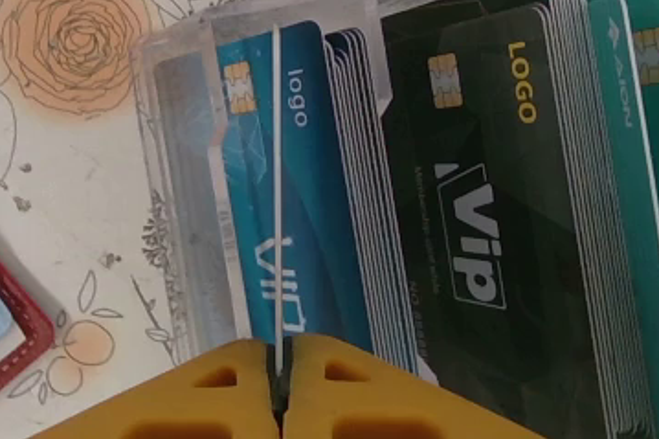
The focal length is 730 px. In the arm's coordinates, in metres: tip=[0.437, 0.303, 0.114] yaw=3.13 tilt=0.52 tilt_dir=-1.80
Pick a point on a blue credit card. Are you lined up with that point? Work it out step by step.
Blue credit card: at (322, 267)
Spot straight below the gripper: (246, 294)
Error right in the picture ≈ 0.014 m
Error up in the picture ≈ 0.007 m
Picture right, in the arm's axes = (cos(yaw), sin(yaw)) = (cos(3.13), sin(3.13)) = (-1.000, 0.012)
Picture up, in the arm's axes = (-sin(yaw), cos(yaw)) = (-0.012, -1.000)
Move = error right * picture right + error up * picture up = 0.014 * (-1.000, 0.012) + 0.007 * (-0.012, -1.000) = (-0.014, -0.007) m
New position = tip + move = (0.437, 0.303) + (-0.014, -0.007) = (0.423, 0.296) m
Distance to move = sqrt((-0.014)^2 + (-0.007)^2) = 0.016 m
Lined up (within 0.02 m)? 0.016 < 0.02, so yes
